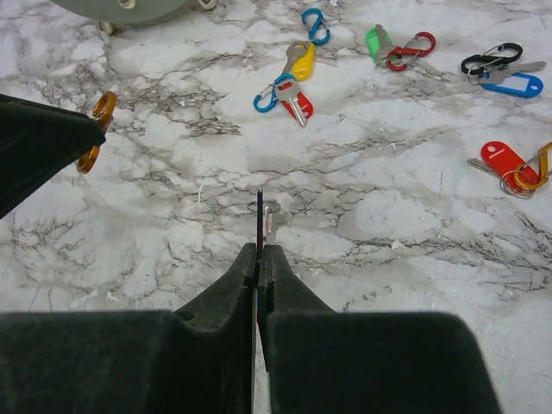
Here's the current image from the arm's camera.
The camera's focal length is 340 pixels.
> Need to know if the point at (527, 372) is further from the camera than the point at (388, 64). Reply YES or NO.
NO
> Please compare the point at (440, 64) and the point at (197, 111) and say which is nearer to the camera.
point at (440, 64)
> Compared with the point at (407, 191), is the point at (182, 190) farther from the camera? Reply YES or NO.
YES
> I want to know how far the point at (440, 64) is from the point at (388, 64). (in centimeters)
4.8
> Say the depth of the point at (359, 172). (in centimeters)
30.6
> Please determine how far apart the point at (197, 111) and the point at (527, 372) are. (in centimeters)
37.3
